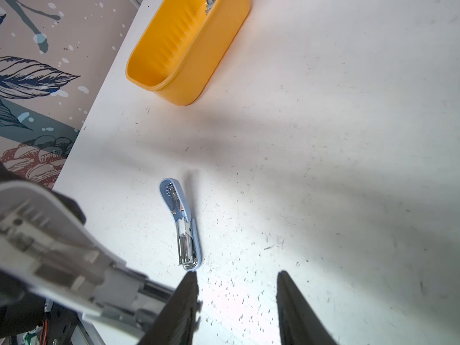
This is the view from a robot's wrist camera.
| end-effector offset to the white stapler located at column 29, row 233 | Left: 7.5 cm, up: 3.6 cm, back: 0.7 cm. |
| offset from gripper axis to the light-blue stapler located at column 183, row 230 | Left: 6.5 cm, down: 8.9 cm. |
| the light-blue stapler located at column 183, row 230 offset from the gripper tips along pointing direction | 12.7 cm. |
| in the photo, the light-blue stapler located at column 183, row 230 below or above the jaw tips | Above. |
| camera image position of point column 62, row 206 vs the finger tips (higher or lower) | Higher. |
